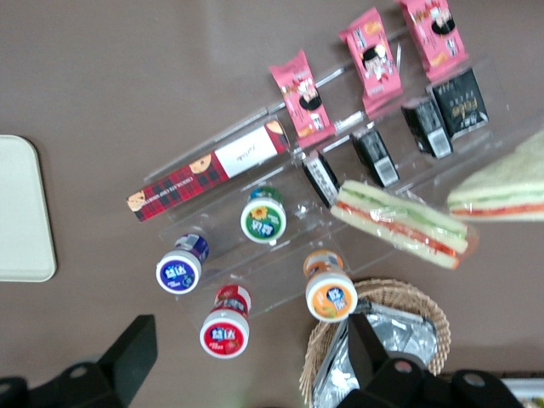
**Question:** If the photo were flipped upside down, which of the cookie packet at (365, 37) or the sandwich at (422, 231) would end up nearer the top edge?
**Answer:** The sandwich

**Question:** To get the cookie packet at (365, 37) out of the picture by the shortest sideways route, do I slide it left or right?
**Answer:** Right

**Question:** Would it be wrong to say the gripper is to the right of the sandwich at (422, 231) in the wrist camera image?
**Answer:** Yes

